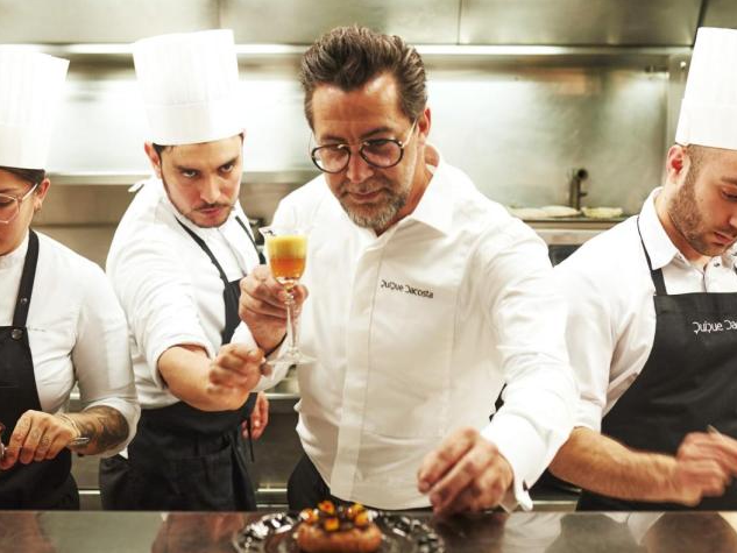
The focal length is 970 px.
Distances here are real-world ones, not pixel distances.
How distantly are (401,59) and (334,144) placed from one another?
22 centimetres

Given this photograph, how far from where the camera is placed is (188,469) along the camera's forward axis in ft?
8.51

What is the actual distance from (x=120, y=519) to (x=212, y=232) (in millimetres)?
1151

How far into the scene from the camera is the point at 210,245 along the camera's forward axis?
270 centimetres

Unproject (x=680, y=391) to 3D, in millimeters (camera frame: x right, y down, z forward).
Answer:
(734, 271, 2314)

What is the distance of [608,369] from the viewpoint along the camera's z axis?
2.27 metres

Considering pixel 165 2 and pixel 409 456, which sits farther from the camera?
pixel 165 2

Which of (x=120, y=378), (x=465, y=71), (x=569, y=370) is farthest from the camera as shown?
(x=465, y=71)

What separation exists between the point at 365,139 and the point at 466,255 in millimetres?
366

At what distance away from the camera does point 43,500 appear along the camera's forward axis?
90.5 inches

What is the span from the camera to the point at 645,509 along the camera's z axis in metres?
2.30

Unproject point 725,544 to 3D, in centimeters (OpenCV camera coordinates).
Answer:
(59, 44, 163)

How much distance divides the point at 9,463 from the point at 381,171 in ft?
3.32

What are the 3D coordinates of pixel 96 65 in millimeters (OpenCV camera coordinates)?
(-1270, -983, 4478)

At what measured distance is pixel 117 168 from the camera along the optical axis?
4.51 metres

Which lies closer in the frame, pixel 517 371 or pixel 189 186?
pixel 517 371

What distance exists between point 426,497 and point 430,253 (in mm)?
549

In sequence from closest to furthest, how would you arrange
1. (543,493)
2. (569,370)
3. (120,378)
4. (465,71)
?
(569,370) < (120,378) < (543,493) < (465,71)

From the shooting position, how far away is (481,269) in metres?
2.13

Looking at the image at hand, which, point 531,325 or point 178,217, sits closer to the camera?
point 531,325

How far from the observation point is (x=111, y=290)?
2447mm

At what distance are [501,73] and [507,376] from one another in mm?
2905

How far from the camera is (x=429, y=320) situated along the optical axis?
7.14 ft
